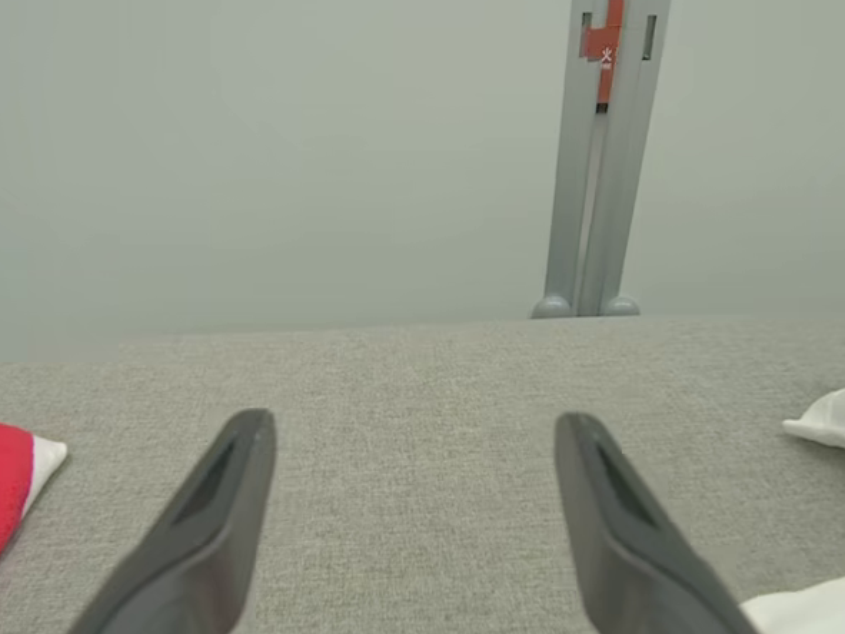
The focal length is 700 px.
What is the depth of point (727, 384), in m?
0.334
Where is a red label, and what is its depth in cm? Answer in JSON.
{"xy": [606, 40], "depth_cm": 59.0}
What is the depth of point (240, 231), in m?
0.667
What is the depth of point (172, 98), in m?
0.602
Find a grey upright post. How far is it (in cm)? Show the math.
Pixel: (586, 191)
Edge pixels: (562, 105), (651, 116)
Size in pixels = √((651 − 562)² + (116 − 105)²) = 90 px
Physical size ≈ 8.0 cm
Depth = focal length × physical size / size in pixels = 700 × 8.0 / 90 = 62.2 cm
